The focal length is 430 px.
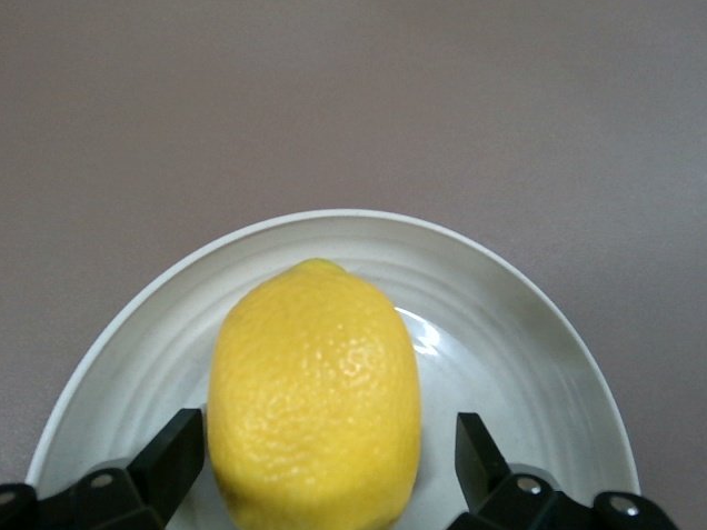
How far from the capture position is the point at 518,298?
0.557 ft

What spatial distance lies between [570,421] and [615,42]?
231 millimetres

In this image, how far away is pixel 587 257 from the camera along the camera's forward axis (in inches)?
8.20

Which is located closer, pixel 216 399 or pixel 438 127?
pixel 216 399

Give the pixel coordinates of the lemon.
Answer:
(315, 389)

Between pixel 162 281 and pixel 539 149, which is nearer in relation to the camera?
pixel 162 281

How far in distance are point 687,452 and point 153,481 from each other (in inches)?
8.46

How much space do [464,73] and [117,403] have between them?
0.220m

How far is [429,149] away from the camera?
0.210m

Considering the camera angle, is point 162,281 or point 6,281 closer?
point 162,281

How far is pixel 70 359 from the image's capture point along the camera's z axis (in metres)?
0.154

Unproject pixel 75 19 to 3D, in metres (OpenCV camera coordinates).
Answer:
(-0.126, -0.111, 0.196)

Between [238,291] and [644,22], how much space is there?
30.2 cm

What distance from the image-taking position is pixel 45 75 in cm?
18.5

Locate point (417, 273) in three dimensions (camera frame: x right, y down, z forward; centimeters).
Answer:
(2.5, 0.4, 17.0)

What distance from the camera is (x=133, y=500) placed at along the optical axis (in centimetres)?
9.5

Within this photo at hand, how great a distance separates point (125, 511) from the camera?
88mm

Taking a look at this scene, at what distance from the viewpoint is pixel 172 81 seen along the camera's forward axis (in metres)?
0.195
